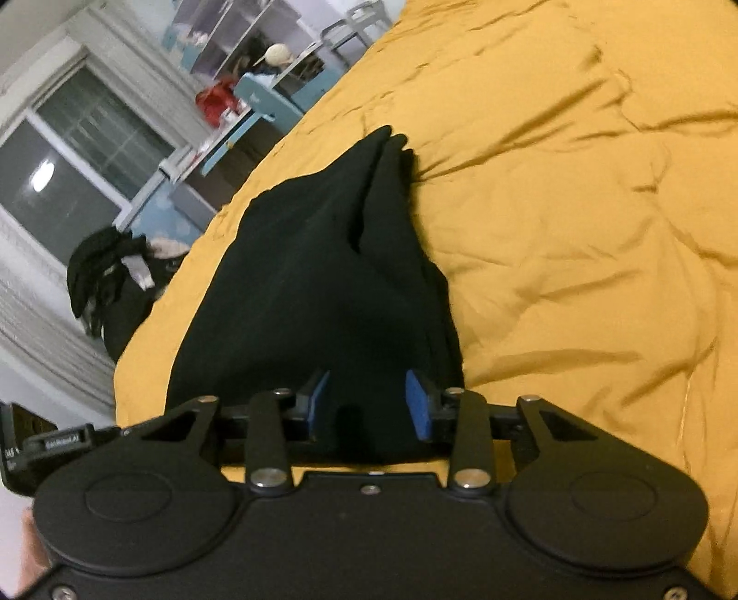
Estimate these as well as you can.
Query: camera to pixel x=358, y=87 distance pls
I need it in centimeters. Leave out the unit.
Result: 69.0
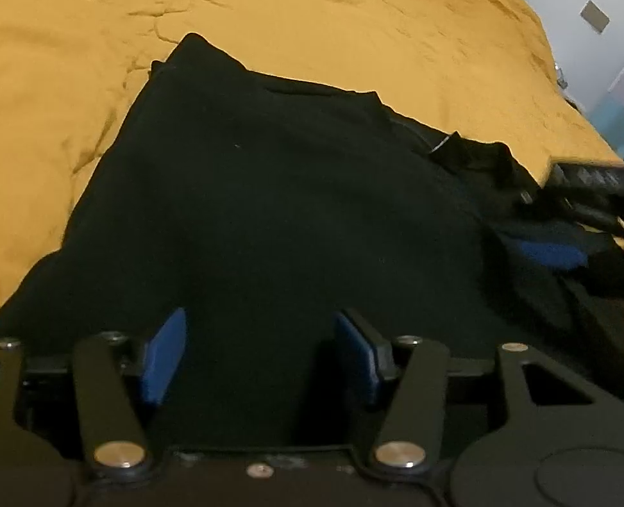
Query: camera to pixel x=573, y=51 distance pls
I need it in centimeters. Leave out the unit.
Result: 191.3
